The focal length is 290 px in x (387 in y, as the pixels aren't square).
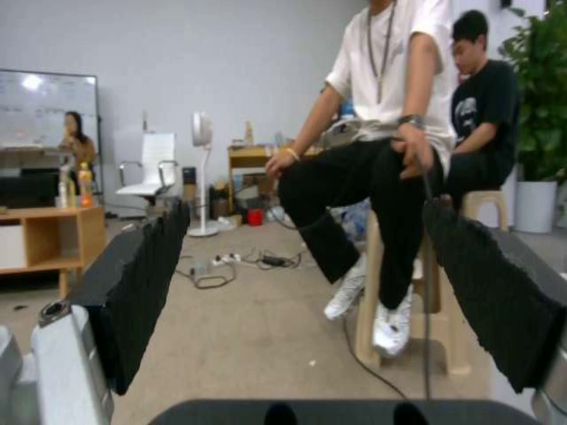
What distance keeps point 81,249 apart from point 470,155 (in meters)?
2.279

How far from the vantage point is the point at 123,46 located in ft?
13.623

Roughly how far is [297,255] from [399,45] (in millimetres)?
1500

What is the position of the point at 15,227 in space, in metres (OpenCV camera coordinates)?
(-1.474, 0.075, 1.557)

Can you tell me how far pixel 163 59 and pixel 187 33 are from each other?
0.451m

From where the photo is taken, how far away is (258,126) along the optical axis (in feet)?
14.680

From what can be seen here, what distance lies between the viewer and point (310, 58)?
4.556 metres

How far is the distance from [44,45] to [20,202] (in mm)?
3252

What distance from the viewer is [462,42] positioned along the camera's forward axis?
1.827 m

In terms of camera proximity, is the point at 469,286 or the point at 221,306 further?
the point at 221,306

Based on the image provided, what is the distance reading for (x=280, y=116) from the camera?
453.0 centimetres

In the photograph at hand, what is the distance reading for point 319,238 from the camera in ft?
3.764

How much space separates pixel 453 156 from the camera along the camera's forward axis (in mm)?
1687

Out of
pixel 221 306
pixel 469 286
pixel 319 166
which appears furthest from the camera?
pixel 221 306

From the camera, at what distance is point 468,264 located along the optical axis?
3.80 inches

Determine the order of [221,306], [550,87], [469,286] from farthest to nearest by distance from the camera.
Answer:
[550,87], [221,306], [469,286]

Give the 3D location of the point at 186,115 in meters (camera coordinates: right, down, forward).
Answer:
(-1.506, -1.072, 4.345)

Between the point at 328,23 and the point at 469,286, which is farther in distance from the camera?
the point at 328,23

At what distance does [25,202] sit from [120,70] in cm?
293.2

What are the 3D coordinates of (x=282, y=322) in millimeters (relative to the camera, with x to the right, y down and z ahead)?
(-18, 395, 1342)

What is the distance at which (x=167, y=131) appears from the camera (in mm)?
4323

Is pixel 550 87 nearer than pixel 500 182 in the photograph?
No

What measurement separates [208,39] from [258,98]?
0.985m
